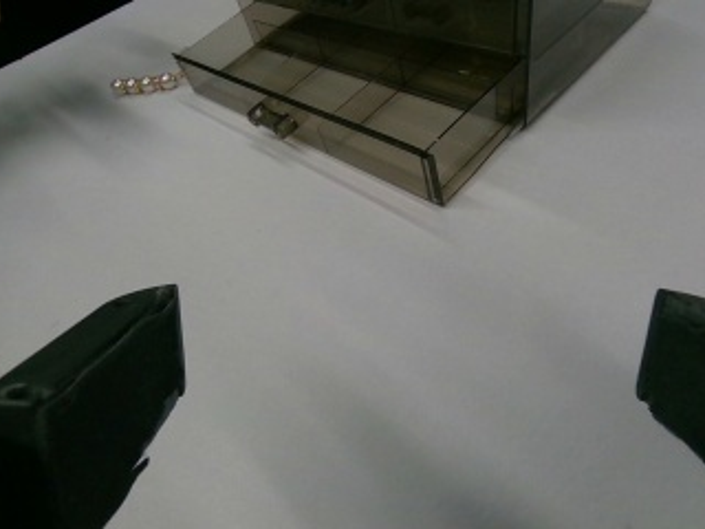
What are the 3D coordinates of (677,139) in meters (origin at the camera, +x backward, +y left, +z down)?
(-0.204, -0.141, -0.054)

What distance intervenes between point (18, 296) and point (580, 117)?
30.0 centimetres

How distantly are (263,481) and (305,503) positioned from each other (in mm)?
17

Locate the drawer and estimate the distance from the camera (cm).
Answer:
(358, 100), 27.7 cm

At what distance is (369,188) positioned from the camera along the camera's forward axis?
0.234 meters

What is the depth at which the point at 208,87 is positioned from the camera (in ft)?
1.029

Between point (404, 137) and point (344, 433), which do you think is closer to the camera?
point (344, 433)

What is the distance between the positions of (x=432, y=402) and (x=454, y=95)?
0.545 ft

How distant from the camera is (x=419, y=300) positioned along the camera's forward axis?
0.189 meters

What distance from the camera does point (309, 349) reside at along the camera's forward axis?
7.43 inches

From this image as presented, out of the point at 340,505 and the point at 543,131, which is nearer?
the point at 340,505

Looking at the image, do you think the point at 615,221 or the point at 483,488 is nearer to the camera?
the point at 483,488

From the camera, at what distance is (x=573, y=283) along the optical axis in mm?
176

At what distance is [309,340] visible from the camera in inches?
7.52

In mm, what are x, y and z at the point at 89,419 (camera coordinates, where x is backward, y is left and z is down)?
(-63, 34, 20)

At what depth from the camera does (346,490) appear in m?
0.154

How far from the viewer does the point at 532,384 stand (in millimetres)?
158

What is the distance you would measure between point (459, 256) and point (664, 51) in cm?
16.3
